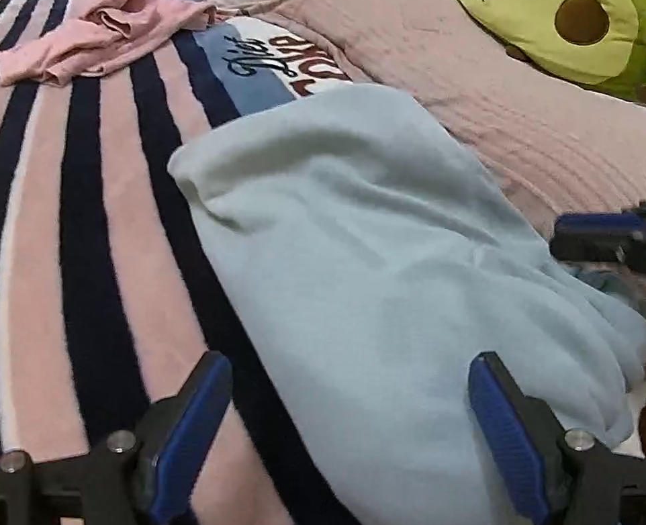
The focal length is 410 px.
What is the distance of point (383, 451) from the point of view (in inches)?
4.68

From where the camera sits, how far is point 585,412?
0.410 ft

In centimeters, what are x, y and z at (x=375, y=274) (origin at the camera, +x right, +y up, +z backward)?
(2.2, -0.5, -17.2)

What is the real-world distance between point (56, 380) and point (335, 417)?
0.409ft

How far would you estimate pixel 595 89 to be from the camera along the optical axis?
44.7cm

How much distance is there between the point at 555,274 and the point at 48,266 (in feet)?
0.901

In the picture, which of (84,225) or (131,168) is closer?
(84,225)

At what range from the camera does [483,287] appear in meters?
0.162

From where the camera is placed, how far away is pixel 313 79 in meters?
0.440

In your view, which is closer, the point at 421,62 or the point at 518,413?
the point at 518,413

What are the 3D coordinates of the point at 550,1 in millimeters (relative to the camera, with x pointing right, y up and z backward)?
(327, 384, -446)

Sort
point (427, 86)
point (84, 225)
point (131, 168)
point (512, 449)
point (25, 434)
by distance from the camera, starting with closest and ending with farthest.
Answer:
1. point (512, 449)
2. point (25, 434)
3. point (84, 225)
4. point (131, 168)
5. point (427, 86)

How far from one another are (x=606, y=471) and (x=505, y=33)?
0.628 meters

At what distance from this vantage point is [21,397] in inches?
5.45

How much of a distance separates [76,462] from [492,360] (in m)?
0.111

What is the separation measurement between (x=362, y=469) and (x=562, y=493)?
71 mm

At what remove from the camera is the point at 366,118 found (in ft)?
0.723

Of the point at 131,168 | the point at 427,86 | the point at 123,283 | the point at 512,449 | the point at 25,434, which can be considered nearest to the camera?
the point at 512,449

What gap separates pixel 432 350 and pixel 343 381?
34mm

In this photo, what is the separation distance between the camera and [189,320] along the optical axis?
0.193m

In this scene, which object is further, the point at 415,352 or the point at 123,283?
the point at 123,283

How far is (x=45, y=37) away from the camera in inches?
13.99

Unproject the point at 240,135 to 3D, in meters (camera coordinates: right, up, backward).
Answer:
(-0.047, 0.071, -0.221)
